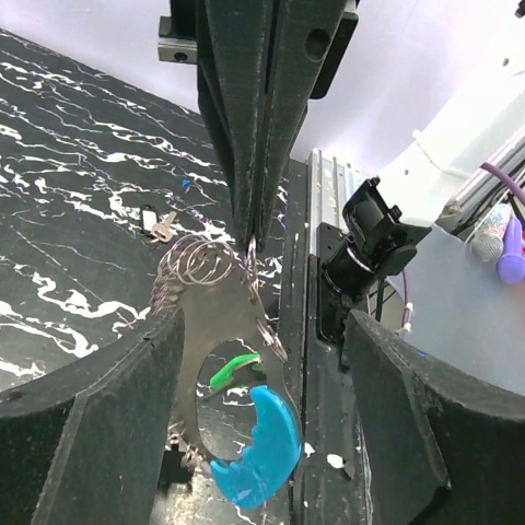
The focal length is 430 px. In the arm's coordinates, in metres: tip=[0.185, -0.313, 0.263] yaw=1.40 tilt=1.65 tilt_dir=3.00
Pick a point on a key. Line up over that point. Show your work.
Key: pixel (162, 230)
Spot straight below the gripper: (134, 508)
Gap right in the picture ≈ -0.032 m (as if seen from straight overhead; perspective puts the point's pixel right of the landing spot)
Gap up in the picture ≈ 0.277 m
Picture right, in the arm's axes = (cos(yaw), sin(yaw)) = (cos(1.40), sin(1.40)) = (0.170, 0.985)
Picture up, in the arm's axes = (-sin(yaw), cos(yaw)) = (-0.985, 0.170)
Move = gap right × picture right + gap up × picture up = -0.032 × (0.170, 0.985) + 0.277 × (-0.985, 0.170) = (-0.278, 0.016) m
New position = tip + move = (0.185, -0.313) + (-0.278, 0.016) = (-0.093, -0.297) m
Length of the move = √((-0.278)² + 0.016²) = 0.278 m
Lined up before moving (within 0.02 m)? 0.278 ≥ 0.02, so no
